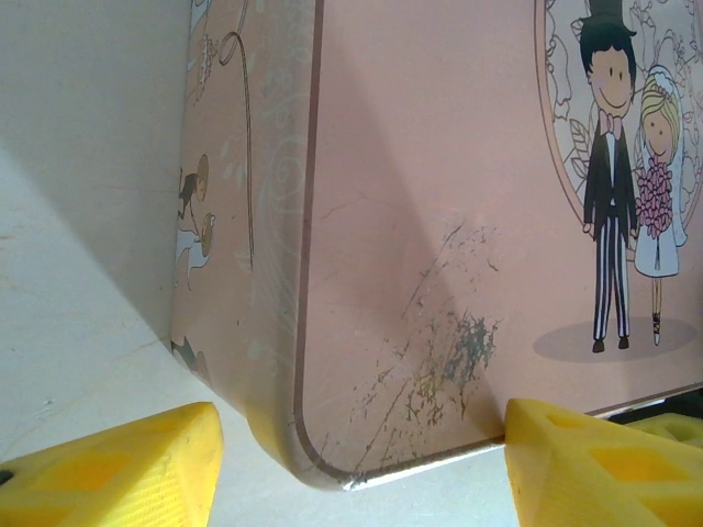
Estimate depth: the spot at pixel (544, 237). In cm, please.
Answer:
Roughly 11.0cm
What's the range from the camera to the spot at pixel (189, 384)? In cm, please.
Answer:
Roughly 13.8cm
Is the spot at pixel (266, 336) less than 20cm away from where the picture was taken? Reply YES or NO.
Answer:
YES
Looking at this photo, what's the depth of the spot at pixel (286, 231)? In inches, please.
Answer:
Roughly 3.0in
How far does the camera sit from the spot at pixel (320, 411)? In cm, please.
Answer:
Roughly 7.8cm
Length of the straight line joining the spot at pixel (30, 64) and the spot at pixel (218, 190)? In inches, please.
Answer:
Roughly 2.5in
